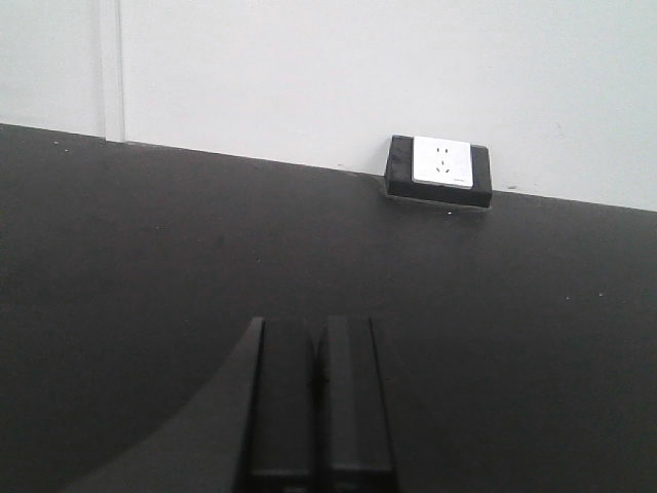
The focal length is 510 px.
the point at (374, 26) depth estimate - 28.6in
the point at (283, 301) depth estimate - 17.7in
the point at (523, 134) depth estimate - 30.7in
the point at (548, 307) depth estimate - 19.6in
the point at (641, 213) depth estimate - 31.4in
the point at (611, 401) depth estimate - 15.1in
